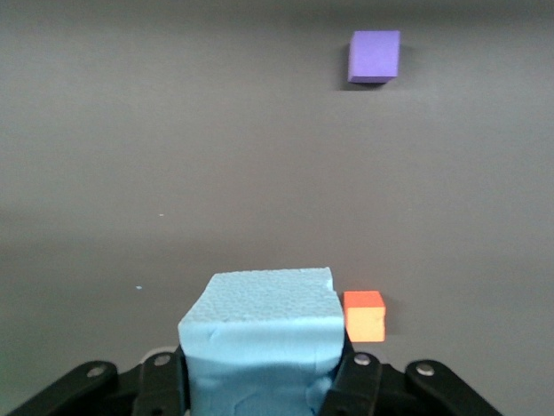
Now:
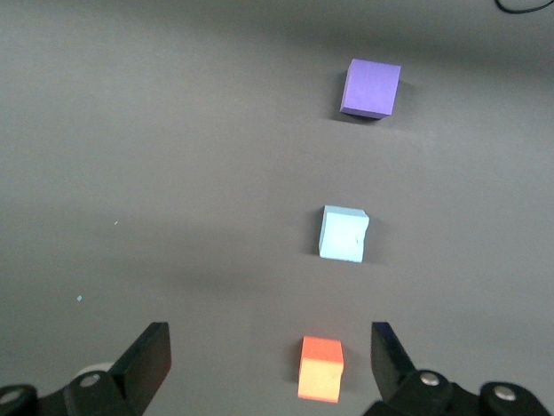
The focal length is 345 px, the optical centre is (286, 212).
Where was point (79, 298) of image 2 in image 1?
[139, 287]
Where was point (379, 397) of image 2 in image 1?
[420, 337]
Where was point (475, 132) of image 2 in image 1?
[475, 80]
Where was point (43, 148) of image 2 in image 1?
[87, 157]
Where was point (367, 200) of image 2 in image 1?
[384, 159]
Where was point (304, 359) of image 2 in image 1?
[349, 309]
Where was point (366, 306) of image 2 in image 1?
[396, 255]
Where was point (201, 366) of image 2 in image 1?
hidden
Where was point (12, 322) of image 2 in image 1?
[83, 317]
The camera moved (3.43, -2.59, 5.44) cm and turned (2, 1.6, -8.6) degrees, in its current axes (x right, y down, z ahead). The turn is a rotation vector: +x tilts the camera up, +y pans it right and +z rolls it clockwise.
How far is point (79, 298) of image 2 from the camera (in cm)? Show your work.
Match in image 1: (139, 287)
Lens distortion: small
With the camera's turn undone = (139, 287) rotated by (-2, -1.6, 8.6) degrees = (116, 277)
Disparity in x = 116 - 79 = 37 px
Pixels from centre = 116 - 286 = -170 px
Depth = (focal length * move right - pixels from centre * move ahead) / disparity = (345 * 3.43 - (-170) * 5.44) / 37 = (1183.35 - (-924.8)) / 37 = 2108.15 / 37 = 57.0 cm
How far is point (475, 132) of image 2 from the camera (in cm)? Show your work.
Match in image 1: (475, 80)
Lens distortion: small
With the camera's turn undone = (475, 80) rotated by (-2, -1.6, 8.6) degrees = (477, 124)
Disparity in y = 124 - 132 = -8 px, too small to triangulate
Estimated depth: about 48.1 cm
